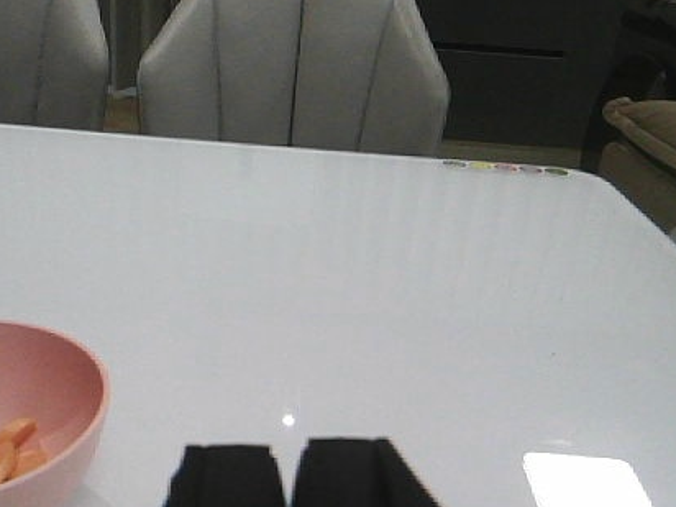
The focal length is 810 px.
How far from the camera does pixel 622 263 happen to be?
715mm

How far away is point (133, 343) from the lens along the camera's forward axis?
0.498 m

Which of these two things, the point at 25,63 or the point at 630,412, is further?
the point at 25,63

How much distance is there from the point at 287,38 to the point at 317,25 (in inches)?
2.05

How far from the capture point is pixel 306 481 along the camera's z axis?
0.098 m

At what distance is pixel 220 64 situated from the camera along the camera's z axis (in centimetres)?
130.2

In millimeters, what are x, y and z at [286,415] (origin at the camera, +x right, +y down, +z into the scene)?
(-29, 91, 449)

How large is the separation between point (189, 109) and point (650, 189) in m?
0.858

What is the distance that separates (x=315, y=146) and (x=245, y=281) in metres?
0.779

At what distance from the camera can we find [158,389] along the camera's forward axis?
45.6 cm

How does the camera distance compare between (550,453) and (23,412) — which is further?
(550,453)

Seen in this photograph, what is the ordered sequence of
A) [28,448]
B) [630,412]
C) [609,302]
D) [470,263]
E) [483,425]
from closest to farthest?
[28,448]
[483,425]
[630,412]
[609,302]
[470,263]

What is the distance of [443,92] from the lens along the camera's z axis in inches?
49.17

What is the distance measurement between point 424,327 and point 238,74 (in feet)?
2.795

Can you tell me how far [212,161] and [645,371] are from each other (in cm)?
48.6

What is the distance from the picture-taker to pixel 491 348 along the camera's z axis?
1.806 feet

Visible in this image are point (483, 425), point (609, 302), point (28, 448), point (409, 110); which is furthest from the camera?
point (409, 110)

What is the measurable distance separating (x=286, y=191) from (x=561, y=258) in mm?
264

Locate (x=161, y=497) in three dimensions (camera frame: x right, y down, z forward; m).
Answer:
(-0.083, 0.116, 0.374)

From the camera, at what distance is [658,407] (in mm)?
509

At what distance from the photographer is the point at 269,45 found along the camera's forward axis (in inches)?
52.25

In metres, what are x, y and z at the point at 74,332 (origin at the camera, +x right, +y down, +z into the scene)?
(-0.168, 0.050, 0.502)

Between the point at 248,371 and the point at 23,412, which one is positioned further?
the point at 248,371
